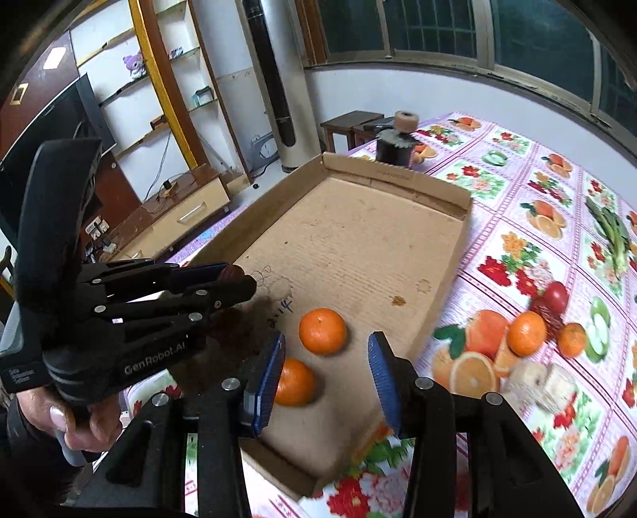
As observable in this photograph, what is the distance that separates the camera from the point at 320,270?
0.229 meters

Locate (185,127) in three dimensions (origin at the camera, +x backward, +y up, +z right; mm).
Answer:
(-1370, 1088, -1028)

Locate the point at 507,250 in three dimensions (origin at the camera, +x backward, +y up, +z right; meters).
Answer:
(-0.214, 0.026, 0.201)

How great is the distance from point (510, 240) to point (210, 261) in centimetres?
33.3

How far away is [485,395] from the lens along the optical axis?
66 mm

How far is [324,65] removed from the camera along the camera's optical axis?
1363 millimetres

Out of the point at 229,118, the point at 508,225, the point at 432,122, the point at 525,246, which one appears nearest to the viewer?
the point at 525,246

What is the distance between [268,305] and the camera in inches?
8.38

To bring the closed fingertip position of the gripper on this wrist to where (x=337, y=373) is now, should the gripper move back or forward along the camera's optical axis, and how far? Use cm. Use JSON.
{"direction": "forward", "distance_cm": 4.0}

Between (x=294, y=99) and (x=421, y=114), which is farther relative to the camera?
(x=294, y=99)

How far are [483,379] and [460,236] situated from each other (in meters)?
0.129

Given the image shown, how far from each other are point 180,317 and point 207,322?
0.016 meters

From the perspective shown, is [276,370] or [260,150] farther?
[260,150]

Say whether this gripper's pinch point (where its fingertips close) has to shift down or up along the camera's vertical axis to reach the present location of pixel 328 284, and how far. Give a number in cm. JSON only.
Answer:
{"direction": "up", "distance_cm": 2.7}

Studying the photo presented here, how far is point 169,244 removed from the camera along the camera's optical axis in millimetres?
1506

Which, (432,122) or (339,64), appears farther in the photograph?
(339,64)

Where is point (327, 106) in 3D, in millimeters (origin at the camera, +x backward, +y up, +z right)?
(-1677, 1370, 22)

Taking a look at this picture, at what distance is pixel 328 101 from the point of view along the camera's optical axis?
1621 mm

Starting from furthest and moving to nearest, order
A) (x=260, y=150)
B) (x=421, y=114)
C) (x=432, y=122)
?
(x=260, y=150)
(x=421, y=114)
(x=432, y=122)

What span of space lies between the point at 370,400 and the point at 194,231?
1.820 m

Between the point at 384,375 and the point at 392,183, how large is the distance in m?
0.249

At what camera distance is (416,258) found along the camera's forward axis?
0.223 m

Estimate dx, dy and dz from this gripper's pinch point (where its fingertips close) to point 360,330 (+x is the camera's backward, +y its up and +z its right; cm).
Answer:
(-5.9, -0.7, 2.7)

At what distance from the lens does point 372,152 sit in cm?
36.1

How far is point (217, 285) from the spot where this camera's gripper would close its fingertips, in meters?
0.076

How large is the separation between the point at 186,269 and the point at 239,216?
109mm

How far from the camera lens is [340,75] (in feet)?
4.423
